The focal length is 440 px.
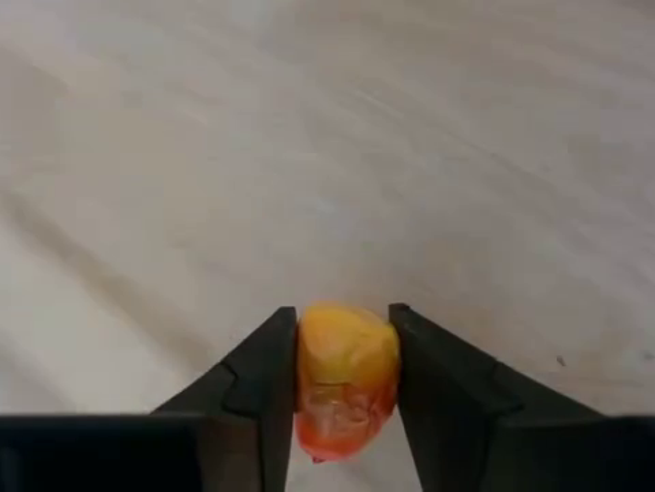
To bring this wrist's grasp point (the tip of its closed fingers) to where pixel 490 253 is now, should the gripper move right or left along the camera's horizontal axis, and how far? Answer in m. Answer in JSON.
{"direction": "right", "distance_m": 0.041}

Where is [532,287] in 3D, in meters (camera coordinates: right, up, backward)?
(0.054, -0.011, -0.119)

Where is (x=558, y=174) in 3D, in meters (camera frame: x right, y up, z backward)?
(0.060, 0.019, -0.119)

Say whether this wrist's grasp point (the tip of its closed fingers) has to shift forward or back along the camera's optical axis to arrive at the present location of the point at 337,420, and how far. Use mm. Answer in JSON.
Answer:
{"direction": "back", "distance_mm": 18}

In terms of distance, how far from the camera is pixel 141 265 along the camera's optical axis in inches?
5.81

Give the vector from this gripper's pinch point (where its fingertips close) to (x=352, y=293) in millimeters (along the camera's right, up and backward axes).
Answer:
(4, 6, -21)

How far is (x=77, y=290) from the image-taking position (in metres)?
0.15

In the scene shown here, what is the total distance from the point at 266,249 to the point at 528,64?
8.9cm

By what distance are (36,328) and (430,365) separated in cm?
15.1

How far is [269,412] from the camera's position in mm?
64

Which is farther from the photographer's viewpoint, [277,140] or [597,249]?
[277,140]

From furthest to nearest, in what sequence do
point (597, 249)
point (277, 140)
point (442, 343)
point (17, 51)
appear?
1. point (17, 51)
2. point (277, 140)
3. point (597, 249)
4. point (442, 343)

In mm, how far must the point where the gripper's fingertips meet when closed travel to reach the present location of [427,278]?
32

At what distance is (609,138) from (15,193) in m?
0.20

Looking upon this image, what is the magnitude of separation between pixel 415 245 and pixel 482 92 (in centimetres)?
4.6

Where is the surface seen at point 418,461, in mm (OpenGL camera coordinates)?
(17, -41, -85)

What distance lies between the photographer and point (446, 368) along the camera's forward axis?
7.1cm

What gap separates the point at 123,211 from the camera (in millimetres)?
150

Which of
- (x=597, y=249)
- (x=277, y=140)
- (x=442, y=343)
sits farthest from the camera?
(x=277, y=140)

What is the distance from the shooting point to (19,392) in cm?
15.8

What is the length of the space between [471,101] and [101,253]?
130mm

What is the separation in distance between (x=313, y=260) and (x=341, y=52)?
63 mm

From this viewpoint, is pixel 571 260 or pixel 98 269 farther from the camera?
pixel 98 269

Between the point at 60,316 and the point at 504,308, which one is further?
the point at 60,316

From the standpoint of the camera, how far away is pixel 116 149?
0.500ft

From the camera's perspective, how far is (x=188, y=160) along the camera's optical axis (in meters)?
0.14

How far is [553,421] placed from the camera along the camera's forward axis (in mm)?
56
